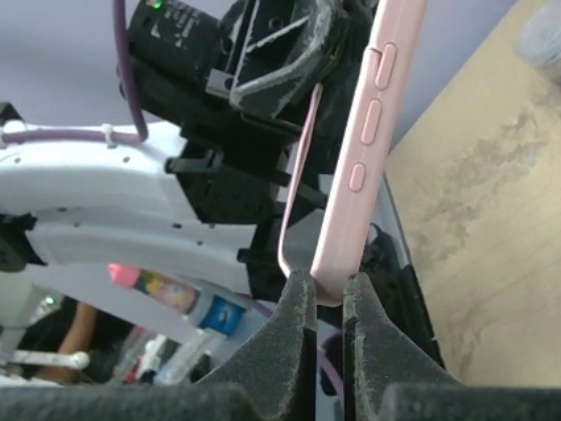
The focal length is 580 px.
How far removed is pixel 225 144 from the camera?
37.7 cm

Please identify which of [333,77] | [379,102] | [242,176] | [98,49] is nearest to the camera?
[379,102]

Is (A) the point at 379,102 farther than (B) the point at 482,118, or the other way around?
(B) the point at 482,118

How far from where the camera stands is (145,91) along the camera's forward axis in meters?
0.354

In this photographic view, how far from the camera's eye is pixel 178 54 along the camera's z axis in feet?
1.078

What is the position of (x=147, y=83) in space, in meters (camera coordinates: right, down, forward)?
(-0.077, -0.074, 0.347)

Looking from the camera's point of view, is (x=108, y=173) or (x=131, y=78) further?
(x=108, y=173)

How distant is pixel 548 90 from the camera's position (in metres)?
0.490

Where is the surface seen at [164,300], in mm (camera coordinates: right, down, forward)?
(-166, 131, 850)

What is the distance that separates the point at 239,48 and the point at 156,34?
0.083 metres

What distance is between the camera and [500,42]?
60.7 centimetres

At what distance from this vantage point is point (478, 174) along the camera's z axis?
522mm

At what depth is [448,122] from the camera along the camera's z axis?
24.67 inches

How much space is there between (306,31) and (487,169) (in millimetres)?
358

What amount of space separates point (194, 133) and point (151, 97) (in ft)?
0.111

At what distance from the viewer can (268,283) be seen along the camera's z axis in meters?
0.475

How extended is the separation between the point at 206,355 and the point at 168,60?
668mm

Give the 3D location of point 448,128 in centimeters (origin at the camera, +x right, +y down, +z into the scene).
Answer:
(18.5, -9.0, 62.0)

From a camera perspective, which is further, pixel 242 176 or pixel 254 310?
pixel 254 310

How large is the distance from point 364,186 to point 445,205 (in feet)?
1.430

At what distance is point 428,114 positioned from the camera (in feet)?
2.241

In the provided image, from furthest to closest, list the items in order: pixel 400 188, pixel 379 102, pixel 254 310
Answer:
1. pixel 254 310
2. pixel 400 188
3. pixel 379 102

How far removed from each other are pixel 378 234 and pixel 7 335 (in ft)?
3.129
